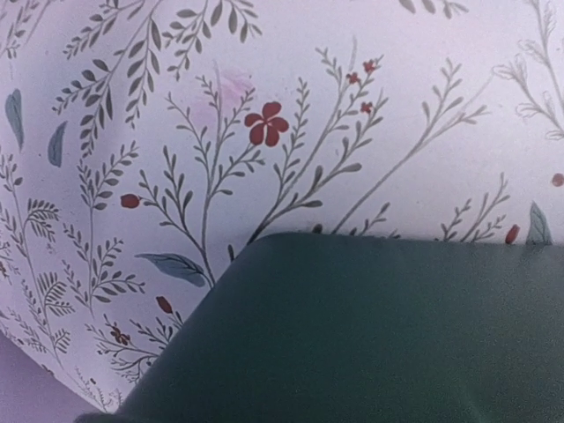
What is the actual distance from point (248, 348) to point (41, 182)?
0.137 metres

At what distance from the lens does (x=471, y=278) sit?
71mm

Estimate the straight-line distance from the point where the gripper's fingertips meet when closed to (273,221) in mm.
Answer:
48

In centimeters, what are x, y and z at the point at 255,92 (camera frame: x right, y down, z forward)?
(-0.8, -3.7, 9.3)

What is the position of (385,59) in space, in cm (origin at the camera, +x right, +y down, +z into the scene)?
(3.3, -4.7, 8.3)

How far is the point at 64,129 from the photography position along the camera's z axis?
107 mm

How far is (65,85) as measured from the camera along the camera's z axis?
0.100 m

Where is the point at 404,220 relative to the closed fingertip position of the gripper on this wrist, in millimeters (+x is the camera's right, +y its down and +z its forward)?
(44, -47, 6)

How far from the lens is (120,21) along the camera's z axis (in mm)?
89

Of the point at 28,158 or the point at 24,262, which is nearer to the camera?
the point at 28,158

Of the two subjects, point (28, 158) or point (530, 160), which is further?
point (28, 158)

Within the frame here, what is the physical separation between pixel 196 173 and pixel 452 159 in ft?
0.295

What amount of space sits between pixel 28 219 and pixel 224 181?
12.4cm

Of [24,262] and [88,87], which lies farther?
[24,262]

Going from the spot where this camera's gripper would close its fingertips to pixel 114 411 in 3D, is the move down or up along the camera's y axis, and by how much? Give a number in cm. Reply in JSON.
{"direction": "down", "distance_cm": 11.5}

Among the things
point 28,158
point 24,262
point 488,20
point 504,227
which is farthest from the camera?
point 24,262

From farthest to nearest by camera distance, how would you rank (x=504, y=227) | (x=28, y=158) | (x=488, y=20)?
(x=28, y=158), (x=504, y=227), (x=488, y=20)

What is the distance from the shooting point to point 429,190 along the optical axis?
94 mm

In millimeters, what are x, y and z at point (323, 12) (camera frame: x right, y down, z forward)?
(14, -62, 81)

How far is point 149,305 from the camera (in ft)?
0.425

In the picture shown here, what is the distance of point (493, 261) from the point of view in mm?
80

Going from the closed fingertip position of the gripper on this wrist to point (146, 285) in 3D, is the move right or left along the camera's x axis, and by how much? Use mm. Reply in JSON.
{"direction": "left", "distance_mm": 61}

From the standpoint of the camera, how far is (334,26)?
0.270ft

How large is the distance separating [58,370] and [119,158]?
209mm

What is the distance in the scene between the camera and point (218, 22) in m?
0.086

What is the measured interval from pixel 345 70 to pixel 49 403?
0.369 meters
